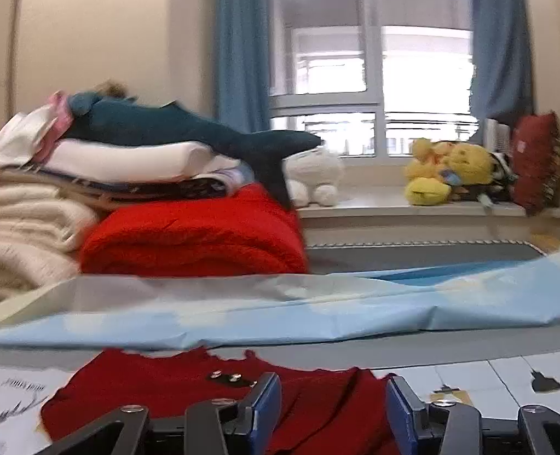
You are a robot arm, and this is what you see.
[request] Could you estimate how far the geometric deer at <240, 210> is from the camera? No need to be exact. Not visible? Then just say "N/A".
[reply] N/A
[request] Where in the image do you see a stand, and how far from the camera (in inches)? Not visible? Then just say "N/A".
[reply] N/A
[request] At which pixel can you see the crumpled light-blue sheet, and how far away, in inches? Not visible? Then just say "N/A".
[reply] <284, 304>, 35 in
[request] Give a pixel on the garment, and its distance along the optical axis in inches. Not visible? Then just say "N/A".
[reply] <317, 413>, 18 in
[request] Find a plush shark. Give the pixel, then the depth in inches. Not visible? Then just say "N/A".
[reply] <185, 134>, 44 in
